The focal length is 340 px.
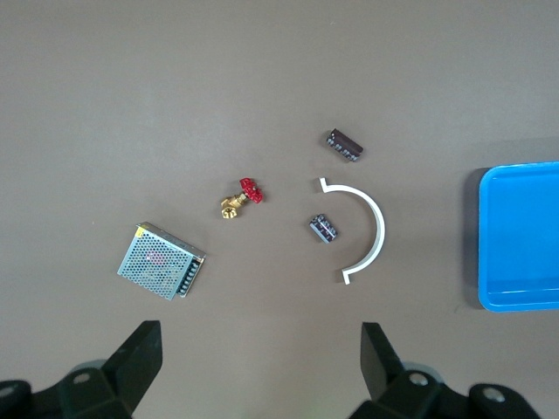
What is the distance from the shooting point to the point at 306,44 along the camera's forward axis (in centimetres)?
58.0

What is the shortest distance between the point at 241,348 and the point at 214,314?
8.7 cm

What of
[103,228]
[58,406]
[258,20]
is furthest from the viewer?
[103,228]

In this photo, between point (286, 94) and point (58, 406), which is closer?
point (58, 406)

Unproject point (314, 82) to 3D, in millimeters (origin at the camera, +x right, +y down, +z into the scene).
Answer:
(55, -228, 589)

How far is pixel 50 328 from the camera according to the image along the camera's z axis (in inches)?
26.15

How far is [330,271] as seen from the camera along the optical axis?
2.085 feet

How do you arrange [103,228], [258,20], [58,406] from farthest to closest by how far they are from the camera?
1. [103,228]
2. [258,20]
3. [58,406]

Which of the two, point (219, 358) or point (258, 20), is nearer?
point (258, 20)

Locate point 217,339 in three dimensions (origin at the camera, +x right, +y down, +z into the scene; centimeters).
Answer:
(-12.8, 24.7, 66.1)

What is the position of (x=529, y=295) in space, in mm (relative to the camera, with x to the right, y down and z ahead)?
(457, 152, 619)

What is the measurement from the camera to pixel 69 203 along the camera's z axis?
2.063 feet

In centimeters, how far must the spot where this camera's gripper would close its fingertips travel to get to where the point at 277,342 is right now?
52.9

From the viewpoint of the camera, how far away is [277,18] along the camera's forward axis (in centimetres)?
57.5

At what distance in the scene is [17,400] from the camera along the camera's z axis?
0.095 m

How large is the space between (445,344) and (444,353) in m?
0.020

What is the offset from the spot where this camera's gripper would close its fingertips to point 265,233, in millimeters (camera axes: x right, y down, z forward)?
(-20, -25, 464)

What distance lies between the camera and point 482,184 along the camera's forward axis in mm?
572

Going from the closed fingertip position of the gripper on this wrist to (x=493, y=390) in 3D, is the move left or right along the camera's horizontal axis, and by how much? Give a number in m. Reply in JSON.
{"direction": "right", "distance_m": 0.071}

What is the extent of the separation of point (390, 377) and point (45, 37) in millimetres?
749

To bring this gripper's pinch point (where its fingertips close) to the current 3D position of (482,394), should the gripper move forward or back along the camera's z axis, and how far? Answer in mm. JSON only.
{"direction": "back", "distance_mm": 68}

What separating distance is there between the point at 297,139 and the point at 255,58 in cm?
15.6

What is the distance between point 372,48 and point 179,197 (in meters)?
0.431

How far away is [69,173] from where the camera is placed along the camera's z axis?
621 millimetres

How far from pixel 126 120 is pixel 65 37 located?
17.3 centimetres

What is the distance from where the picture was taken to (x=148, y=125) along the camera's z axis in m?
0.605
